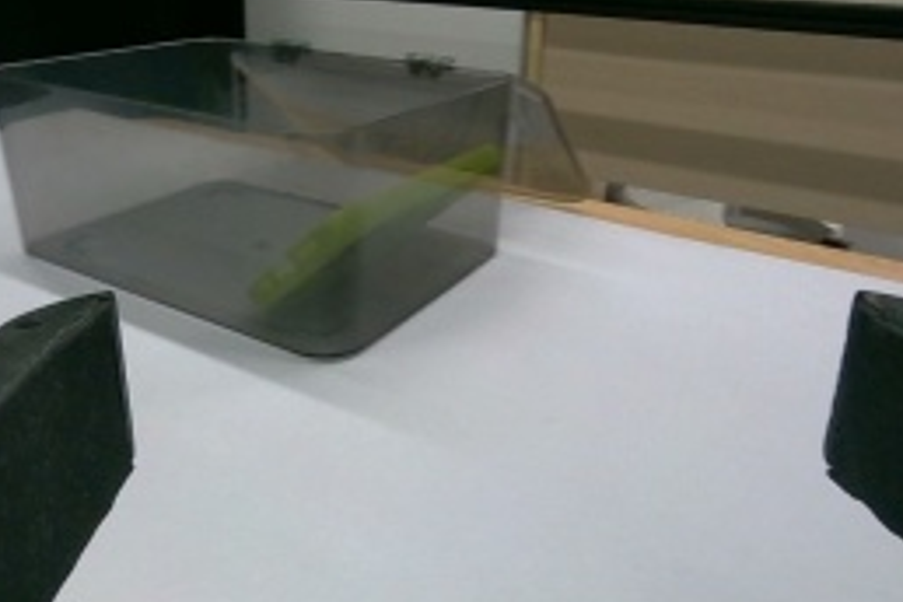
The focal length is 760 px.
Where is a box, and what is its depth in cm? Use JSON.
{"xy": [260, 180], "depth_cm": 30.0}
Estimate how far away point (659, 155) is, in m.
1.480
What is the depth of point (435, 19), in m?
1.608
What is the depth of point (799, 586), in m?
0.212
